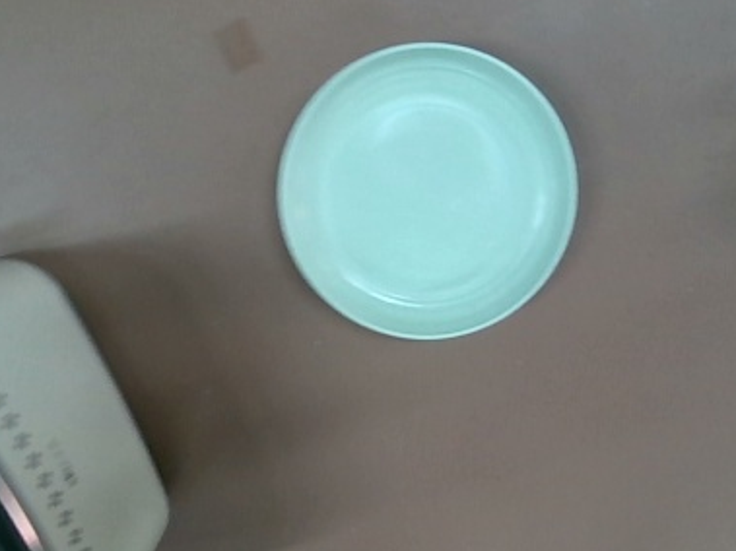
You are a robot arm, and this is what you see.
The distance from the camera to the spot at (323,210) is 0.525 m.
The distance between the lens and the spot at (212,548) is 0.602 m.
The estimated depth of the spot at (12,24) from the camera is 0.514 m.
